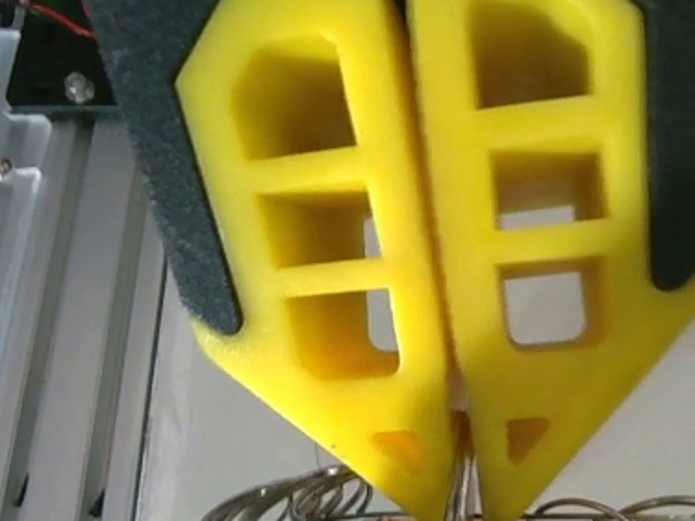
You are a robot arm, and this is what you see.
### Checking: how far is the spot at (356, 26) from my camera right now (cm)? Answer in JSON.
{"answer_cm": 6.6}

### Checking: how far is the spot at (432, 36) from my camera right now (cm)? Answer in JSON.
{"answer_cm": 6.5}

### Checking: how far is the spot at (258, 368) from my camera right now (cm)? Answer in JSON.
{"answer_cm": 7.8}

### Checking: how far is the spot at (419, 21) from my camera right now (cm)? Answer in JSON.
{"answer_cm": 6.5}

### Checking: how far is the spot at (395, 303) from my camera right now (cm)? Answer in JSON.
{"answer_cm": 7.3}

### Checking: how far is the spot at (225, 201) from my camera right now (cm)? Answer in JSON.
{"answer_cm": 7.3}

